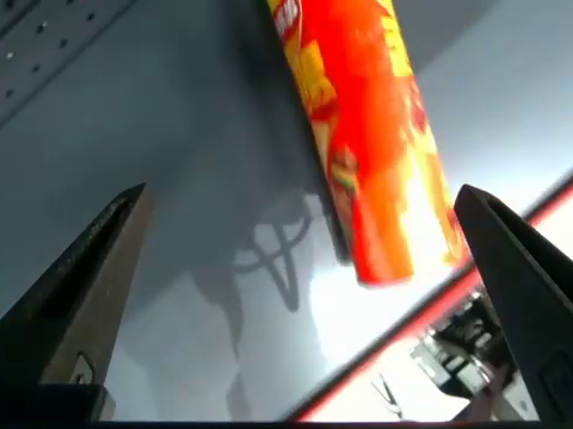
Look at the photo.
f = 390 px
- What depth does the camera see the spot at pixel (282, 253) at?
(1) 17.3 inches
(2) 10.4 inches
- 2
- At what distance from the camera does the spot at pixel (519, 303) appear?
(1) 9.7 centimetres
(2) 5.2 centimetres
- 1
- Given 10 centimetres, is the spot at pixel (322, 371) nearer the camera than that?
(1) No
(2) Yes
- 1
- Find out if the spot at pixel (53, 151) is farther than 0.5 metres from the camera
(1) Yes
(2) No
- 2
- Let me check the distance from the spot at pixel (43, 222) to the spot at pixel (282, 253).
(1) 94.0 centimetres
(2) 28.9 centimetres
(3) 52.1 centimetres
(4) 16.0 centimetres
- 4
